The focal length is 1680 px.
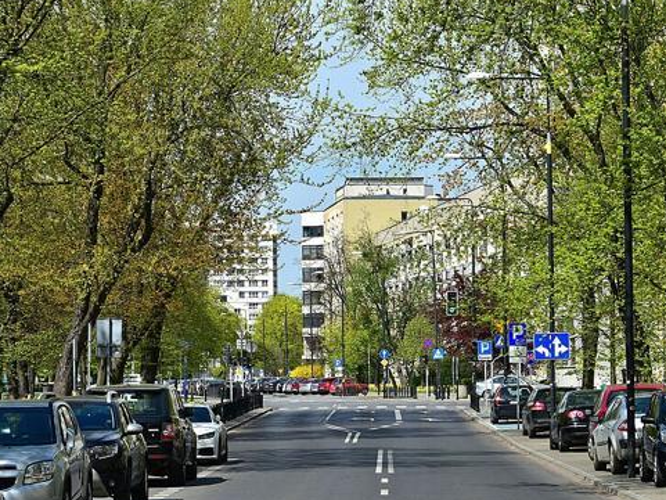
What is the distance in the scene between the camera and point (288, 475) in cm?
3204

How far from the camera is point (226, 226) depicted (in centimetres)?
4763

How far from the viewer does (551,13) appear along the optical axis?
33.6m

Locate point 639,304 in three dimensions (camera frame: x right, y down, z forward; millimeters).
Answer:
(7447, 1314, 40936)

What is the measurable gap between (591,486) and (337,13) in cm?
1093

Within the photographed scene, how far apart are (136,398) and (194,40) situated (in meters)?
15.6

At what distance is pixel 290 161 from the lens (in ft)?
152

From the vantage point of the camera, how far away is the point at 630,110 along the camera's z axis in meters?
30.7

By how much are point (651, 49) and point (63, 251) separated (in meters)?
16.9

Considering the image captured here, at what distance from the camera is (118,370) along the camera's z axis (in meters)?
51.4

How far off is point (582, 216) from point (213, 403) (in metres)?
29.2

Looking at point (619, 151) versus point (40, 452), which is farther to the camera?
point (619, 151)

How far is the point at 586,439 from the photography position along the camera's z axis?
139 ft

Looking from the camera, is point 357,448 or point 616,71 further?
point 357,448

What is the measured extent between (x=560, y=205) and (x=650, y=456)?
64.2 ft

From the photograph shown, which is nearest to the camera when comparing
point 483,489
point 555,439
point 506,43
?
point 483,489

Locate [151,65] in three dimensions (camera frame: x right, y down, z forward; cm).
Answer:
(-437, -444, 4062)

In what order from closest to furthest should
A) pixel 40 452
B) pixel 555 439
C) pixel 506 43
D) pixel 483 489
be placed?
pixel 40 452 < pixel 483 489 < pixel 506 43 < pixel 555 439

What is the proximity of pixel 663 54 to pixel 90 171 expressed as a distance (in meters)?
14.3

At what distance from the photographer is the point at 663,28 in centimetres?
3464

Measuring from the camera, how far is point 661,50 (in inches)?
1429

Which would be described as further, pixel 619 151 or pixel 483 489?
pixel 619 151

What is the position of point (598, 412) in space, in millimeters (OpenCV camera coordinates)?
(5783, 3524, 36559)
